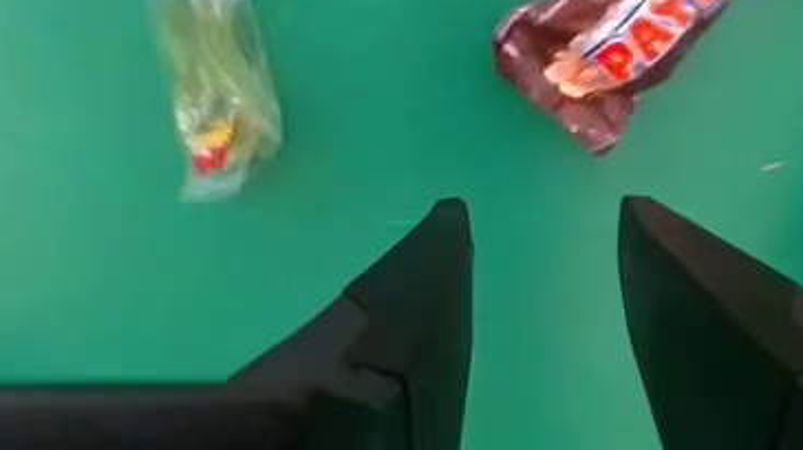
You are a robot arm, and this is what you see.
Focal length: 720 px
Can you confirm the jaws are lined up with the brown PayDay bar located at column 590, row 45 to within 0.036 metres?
yes
